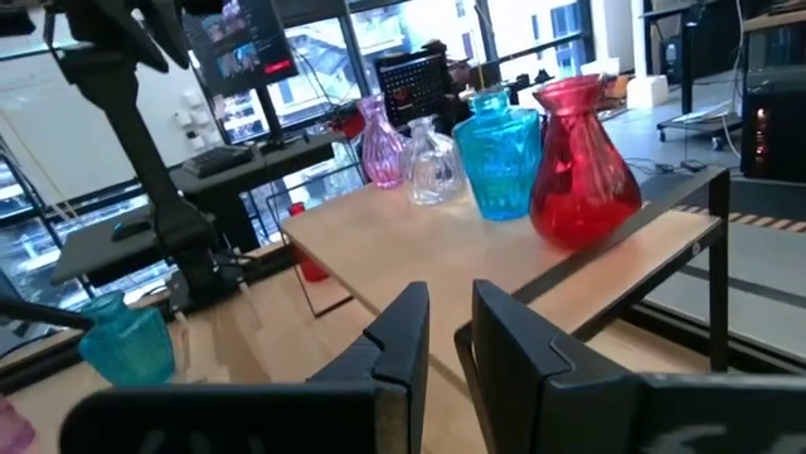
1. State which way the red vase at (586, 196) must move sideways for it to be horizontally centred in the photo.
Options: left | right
left
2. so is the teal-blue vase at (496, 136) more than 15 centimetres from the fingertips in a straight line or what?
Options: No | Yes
Yes
